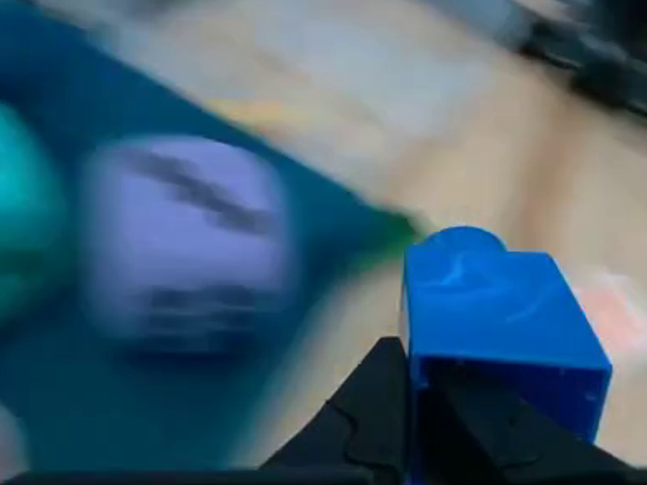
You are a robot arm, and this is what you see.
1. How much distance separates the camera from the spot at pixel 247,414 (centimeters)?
about 27.0 centimeters
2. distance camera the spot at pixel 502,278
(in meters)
about 0.102 meters
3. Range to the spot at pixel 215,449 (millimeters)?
about 256 millimeters
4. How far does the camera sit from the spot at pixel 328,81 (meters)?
about 0.456 meters
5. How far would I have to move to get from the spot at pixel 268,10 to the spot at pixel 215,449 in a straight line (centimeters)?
about 38.9 centimeters
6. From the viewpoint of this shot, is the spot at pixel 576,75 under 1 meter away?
yes
